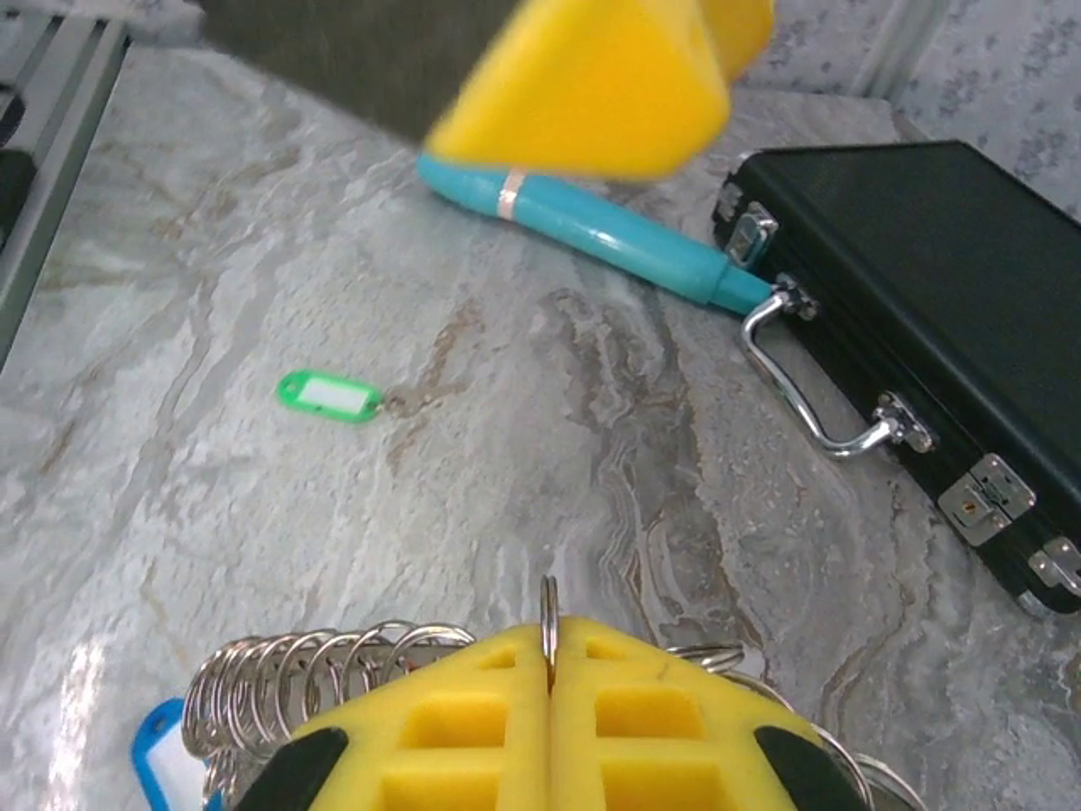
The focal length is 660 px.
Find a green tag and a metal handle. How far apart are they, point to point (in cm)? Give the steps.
Green tag: pixel (306, 389), depth ≈ 31.0 cm
Metal handle: pixel (896, 426), depth ≈ 31.8 cm
Difference in the image plane ≈ 28.3 cm
Depth difference = 31.8 − 31.0 = 0.8 cm
Straight-line distance = √(difference in the image plane² + depth difference²) = √(28.3² + 0.8²) = 28.3 cm
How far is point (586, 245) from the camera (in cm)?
40.2
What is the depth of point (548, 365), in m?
0.349
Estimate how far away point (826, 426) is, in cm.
35.3
